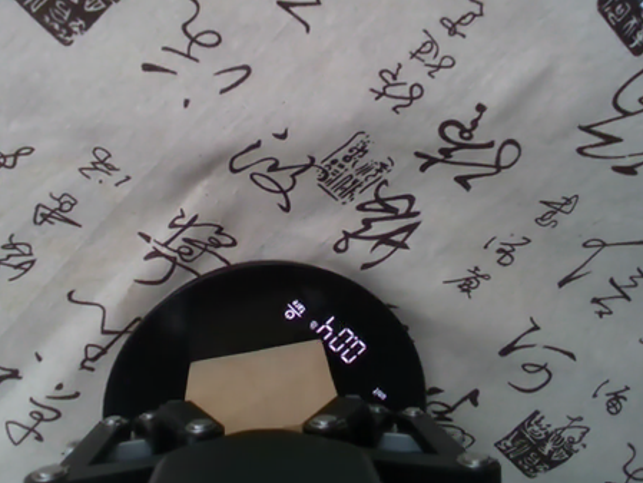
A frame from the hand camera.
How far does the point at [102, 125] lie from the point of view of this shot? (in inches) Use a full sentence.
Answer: The point at [102, 125] has a depth from the camera of 10.3 inches.
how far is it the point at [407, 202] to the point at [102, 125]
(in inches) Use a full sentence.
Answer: The vector from the point at [407, 202] to the point at [102, 125] has a length of 5.4 inches.
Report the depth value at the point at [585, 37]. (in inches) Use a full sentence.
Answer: Measured from the camera, the point at [585, 37] is 10.8 inches away.
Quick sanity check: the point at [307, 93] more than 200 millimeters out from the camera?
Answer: yes
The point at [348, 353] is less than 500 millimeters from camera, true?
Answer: yes
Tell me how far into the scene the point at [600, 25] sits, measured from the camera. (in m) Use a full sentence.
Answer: In this image, the depth of the point at [600, 25] is roughly 0.273 meters.
